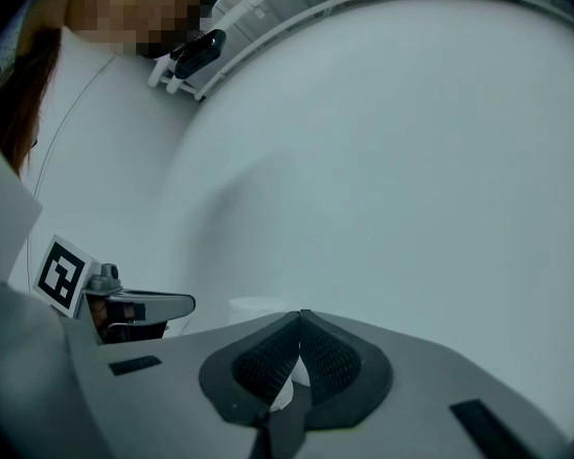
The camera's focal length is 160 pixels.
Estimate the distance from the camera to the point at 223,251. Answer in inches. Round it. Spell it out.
eleven inches
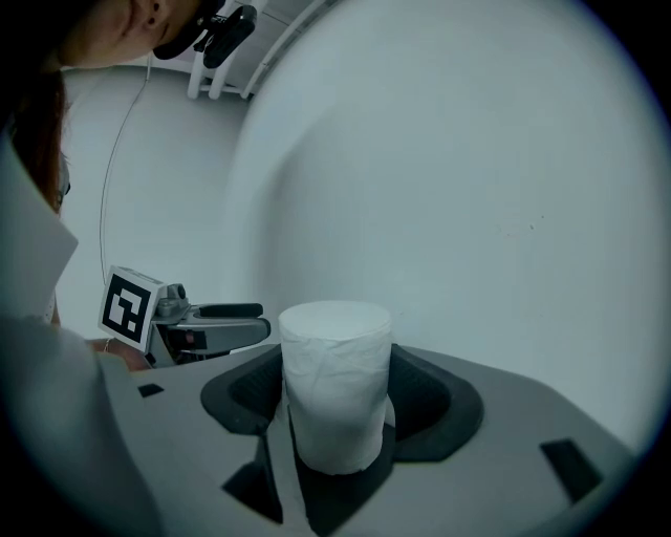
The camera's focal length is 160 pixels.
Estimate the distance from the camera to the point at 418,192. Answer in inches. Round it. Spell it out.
four inches
